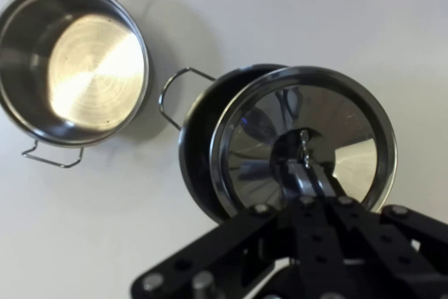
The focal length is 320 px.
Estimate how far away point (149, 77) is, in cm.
20.6
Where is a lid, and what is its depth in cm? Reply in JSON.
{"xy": [309, 100], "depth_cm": 17.3}
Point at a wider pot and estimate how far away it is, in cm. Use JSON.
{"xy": [70, 61], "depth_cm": 23.1}
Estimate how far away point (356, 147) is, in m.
0.175
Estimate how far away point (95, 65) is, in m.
0.232
